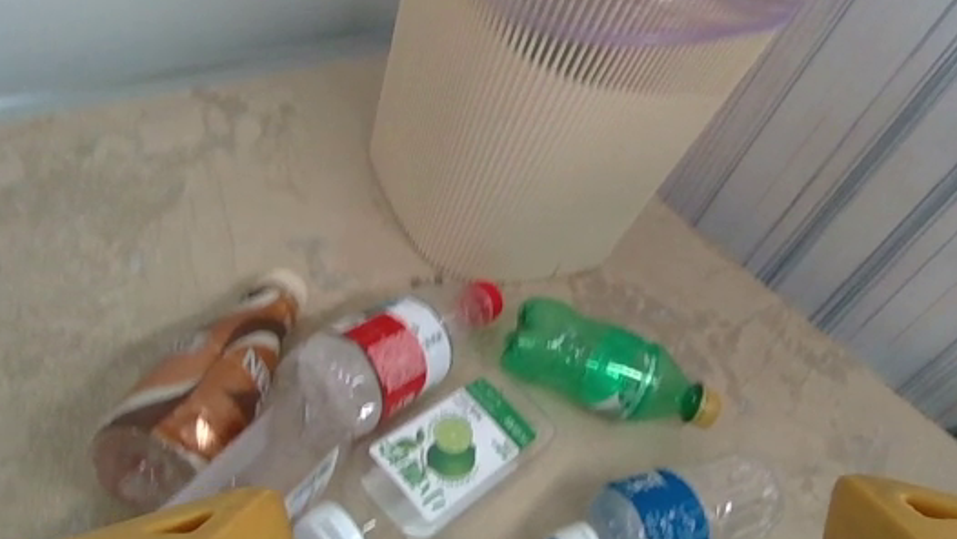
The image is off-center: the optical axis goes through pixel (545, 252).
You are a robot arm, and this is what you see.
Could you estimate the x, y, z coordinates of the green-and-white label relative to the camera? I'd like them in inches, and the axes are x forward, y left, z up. 16.1, 1.8, -4.2
